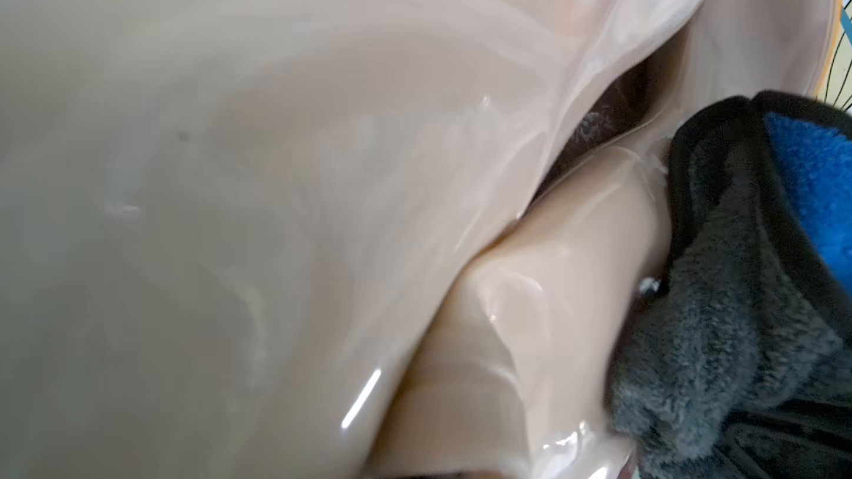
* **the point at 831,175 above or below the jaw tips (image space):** above
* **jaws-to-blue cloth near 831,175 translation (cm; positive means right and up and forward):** (11.2, 4.1, 4.6)
